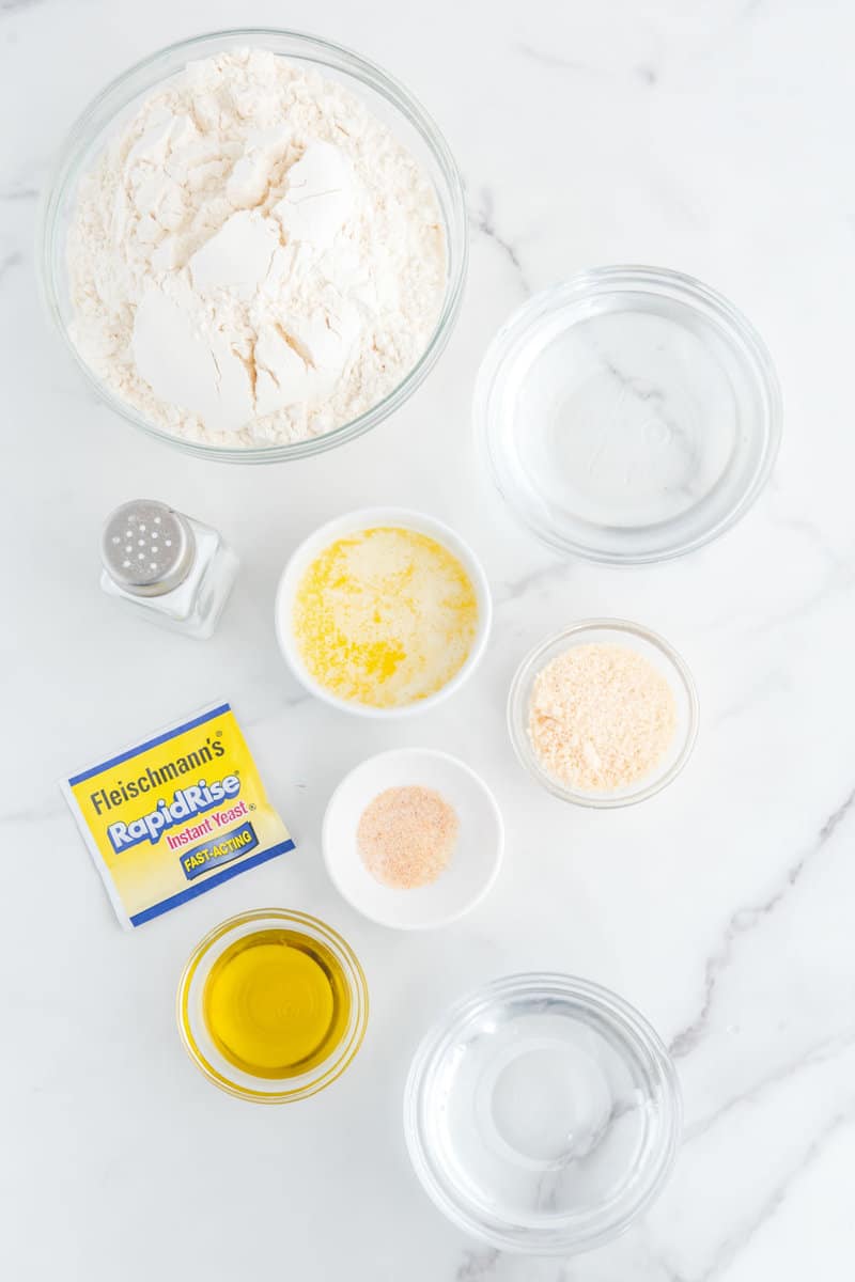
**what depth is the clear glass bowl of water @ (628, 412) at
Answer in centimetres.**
68.9

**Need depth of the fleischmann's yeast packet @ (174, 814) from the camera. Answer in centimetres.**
68.4

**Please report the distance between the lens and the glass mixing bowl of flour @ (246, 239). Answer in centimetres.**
57.7

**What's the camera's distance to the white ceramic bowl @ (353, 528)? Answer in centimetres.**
67.6

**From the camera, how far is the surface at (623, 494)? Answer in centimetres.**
69.0

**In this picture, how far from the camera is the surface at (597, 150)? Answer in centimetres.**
69.0

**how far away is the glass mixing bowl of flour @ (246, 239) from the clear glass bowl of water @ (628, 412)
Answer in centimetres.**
20.5

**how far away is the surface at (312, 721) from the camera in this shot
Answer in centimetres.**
69.0

